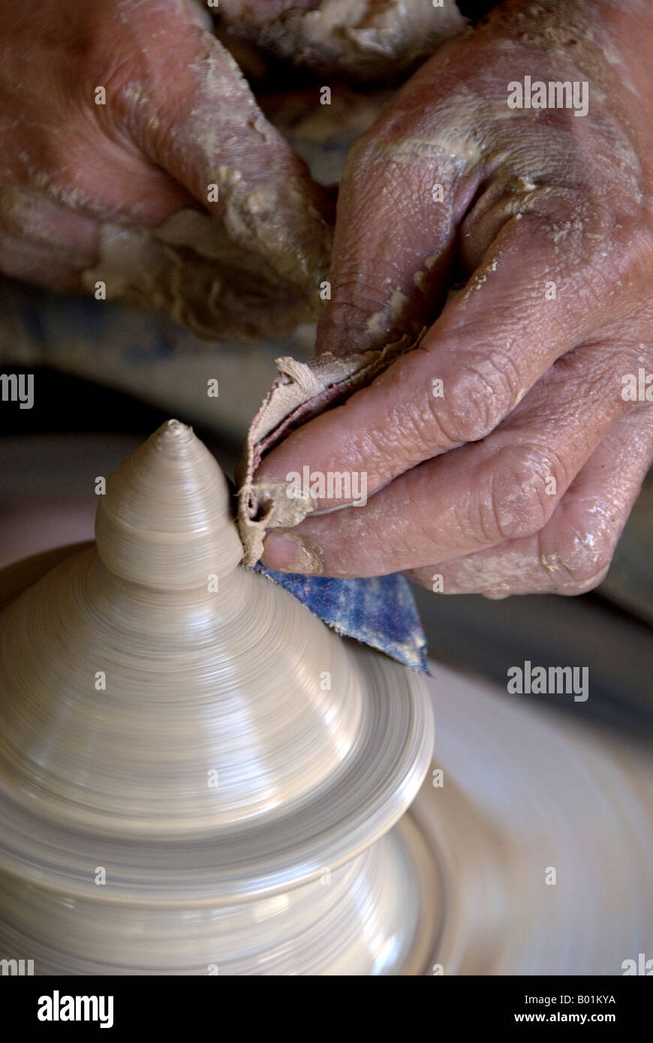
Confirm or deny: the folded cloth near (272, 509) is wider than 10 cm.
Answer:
no
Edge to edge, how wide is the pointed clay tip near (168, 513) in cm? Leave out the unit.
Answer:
3.5
